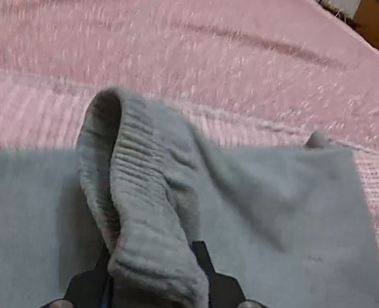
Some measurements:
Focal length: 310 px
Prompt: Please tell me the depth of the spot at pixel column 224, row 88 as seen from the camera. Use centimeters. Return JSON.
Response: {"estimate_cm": 33.6}

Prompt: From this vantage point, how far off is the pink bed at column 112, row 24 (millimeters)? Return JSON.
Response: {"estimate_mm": 379}

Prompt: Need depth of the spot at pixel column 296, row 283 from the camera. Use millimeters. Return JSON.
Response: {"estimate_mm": 176}

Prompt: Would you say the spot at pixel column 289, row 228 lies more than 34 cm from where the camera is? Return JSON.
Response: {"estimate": false}

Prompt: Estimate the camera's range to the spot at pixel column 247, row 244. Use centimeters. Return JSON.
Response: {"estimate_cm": 18.0}

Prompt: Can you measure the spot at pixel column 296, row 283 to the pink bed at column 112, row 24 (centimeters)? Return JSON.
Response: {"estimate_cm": 36.3}

